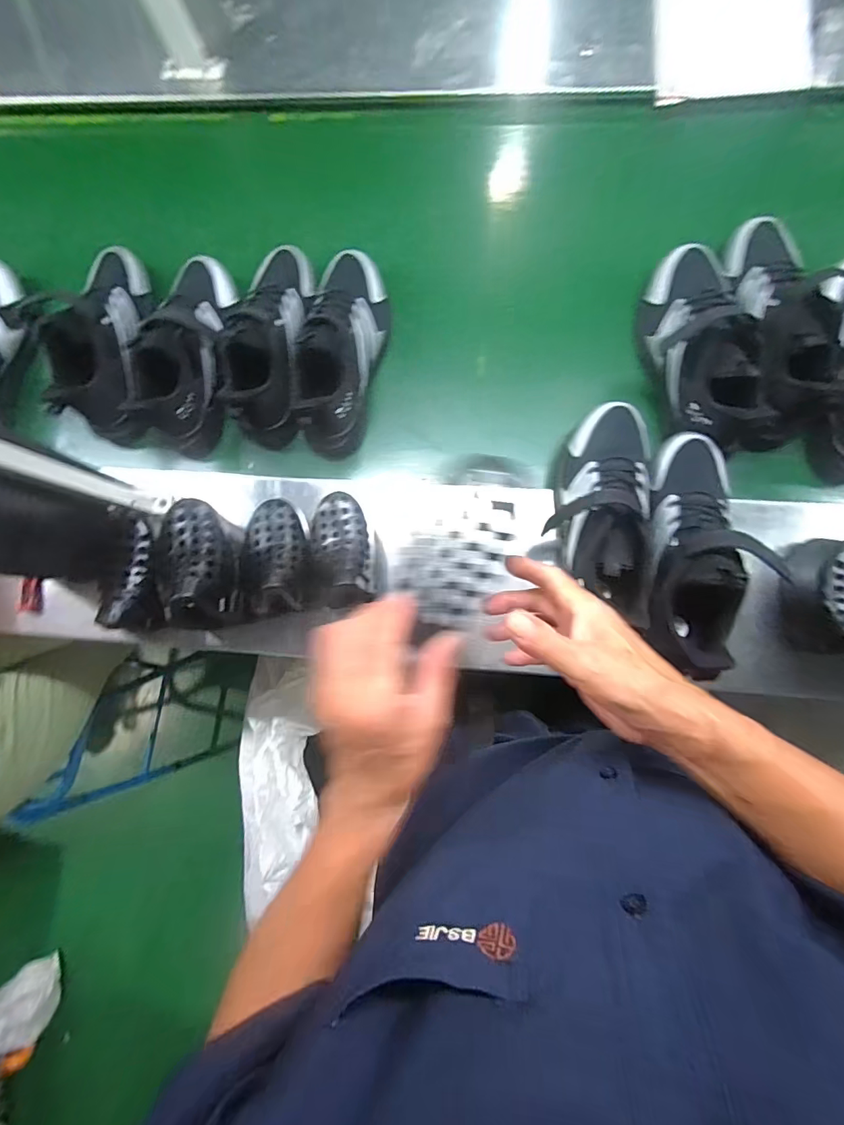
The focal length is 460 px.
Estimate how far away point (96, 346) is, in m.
0.58
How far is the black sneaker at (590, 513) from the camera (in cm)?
53.8
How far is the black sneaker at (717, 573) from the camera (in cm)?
51.4
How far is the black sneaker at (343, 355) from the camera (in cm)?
59.8
